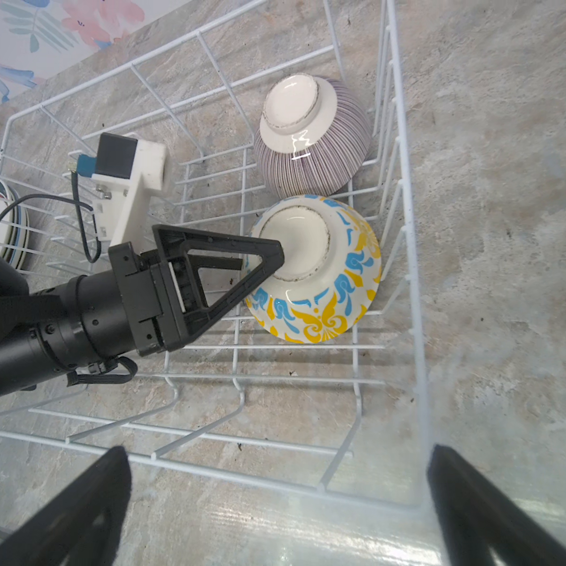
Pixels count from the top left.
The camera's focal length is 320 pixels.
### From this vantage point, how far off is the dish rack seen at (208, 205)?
Roughly 38.3 cm.

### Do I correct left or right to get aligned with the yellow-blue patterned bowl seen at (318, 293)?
Right.

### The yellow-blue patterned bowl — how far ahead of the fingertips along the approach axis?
Roughly 13.4 cm.

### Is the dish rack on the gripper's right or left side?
Left.

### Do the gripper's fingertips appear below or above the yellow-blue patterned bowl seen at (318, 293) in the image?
Below.

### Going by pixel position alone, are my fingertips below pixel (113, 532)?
No.

